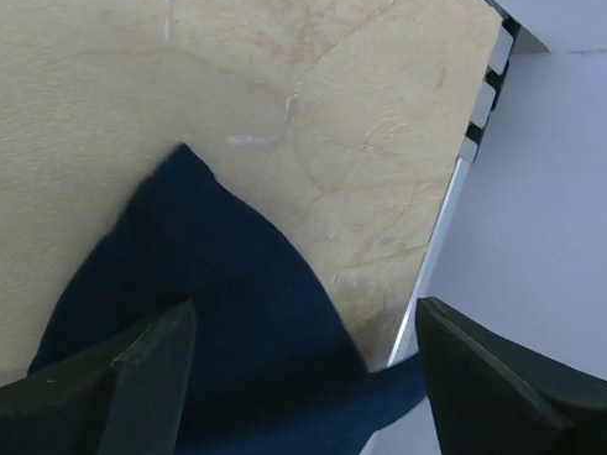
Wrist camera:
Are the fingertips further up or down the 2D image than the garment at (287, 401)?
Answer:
Up.
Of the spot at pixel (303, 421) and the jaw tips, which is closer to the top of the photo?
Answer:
The jaw tips.
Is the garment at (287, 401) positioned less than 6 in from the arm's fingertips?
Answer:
Yep.
